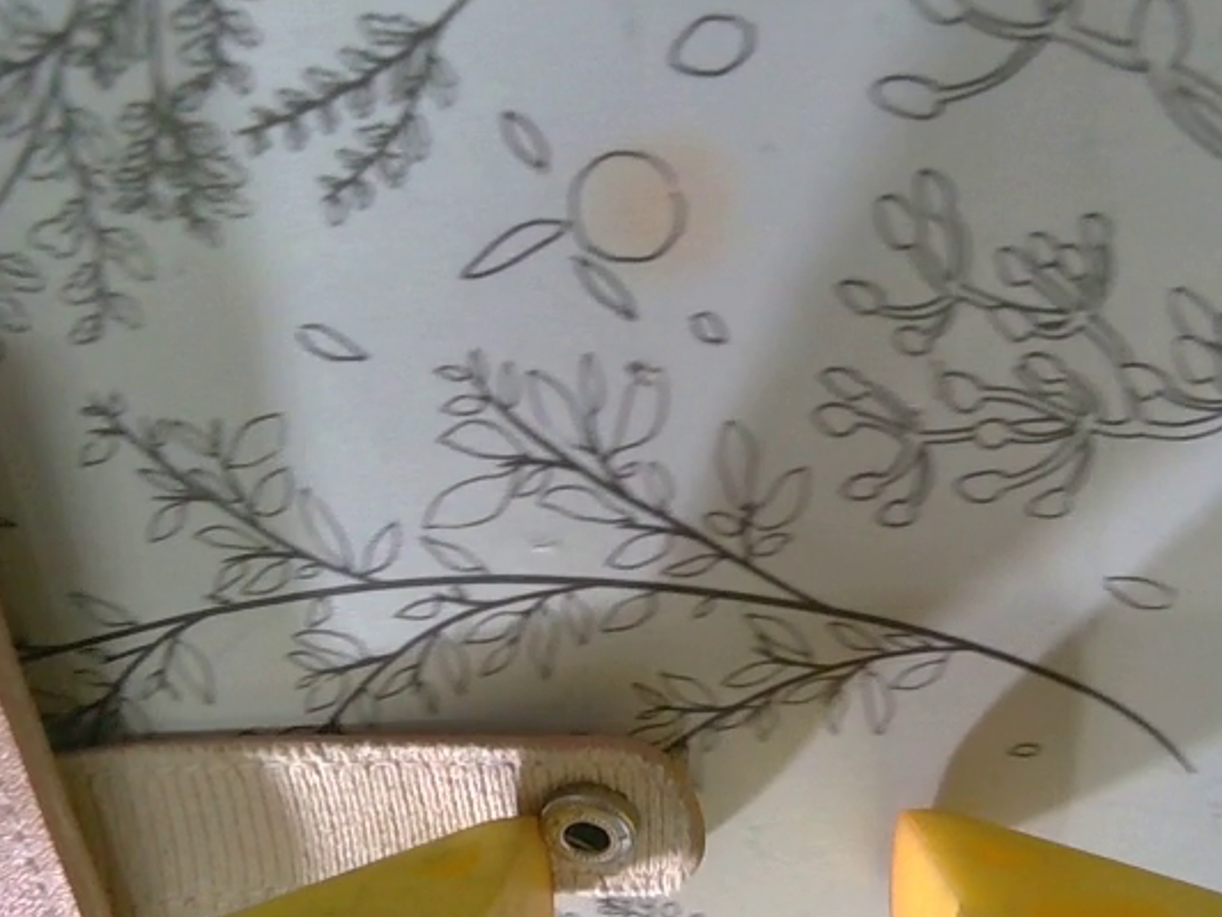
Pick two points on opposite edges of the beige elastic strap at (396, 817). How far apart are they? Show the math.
Actual size ≈ 6.3 cm
Edges: (87, 841), (692, 796)
Size in pixels = √((692 - 87)² + (841 - 796)²) = 607 px
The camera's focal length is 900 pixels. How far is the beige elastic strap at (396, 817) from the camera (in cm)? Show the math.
Distance from the camera = focal length · actual size / size in pixels = 900 · 6.3 / 607 = 9.3 cm
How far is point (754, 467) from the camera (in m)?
0.081
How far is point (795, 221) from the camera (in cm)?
7.4
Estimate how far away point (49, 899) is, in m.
0.089
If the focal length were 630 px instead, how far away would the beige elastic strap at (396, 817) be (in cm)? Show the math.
Distance from the camera = focal length · actual size / size in pixels = 630 · 6.3 / 607 = 6.5 cm
